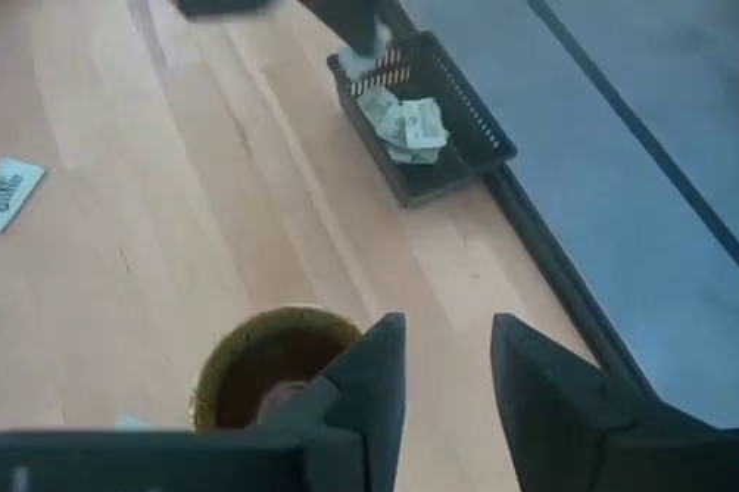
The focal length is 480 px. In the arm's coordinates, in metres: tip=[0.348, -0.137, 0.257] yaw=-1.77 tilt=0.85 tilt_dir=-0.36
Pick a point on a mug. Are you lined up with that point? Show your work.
Mug: at (276, 367)
Spot straight below the gripper: (343, 453)
Error right in the picture ≈ -0.050 m
Error up in the picture ≈ 0.048 m
Picture right, in the arm's axes = (cos(yaw), sin(yaw)) = (cos(-1.77), sin(-1.77)) = (-0.198, -0.980)
Picture up, in the arm's axes = (-sin(yaw), cos(yaw)) = (0.980, -0.198)
Move = error right * picture right + error up * picture up = -0.050 * (-0.198, -0.980) + 0.048 * (0.980, -0.198) = (0.057, 0.039) m
Target = tip + move = (0.348, -0.137) + (0.057, 0.039) = (0.405, -0.098) m
Length of the move = sqrt(0.057^2 + 0.039^2) = 0.069 m
Lined up (within 0.02 m)? 0.069 >= 0.02, so no
